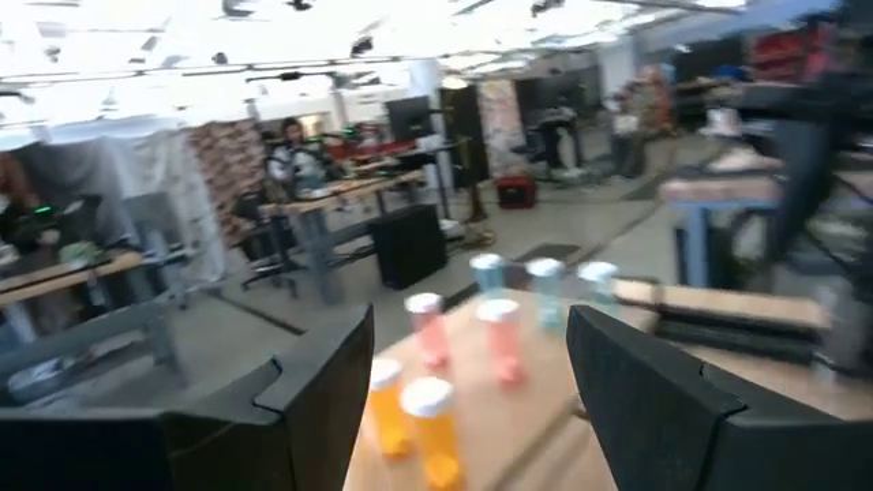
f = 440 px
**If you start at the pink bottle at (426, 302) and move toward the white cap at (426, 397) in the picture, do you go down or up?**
Down

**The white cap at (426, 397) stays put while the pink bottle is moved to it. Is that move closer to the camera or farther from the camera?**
Closer

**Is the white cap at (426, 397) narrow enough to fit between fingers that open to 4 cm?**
Yes

